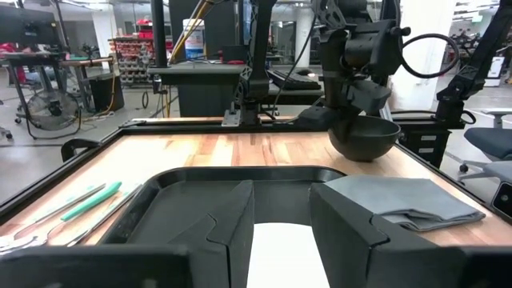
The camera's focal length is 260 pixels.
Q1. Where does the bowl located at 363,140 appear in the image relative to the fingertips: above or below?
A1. Above

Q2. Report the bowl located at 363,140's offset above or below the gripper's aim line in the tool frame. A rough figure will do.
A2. Down: 4 in

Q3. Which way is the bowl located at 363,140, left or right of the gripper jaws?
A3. Right

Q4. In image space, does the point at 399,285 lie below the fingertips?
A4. Yes

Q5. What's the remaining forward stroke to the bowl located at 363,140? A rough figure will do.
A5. 15 in

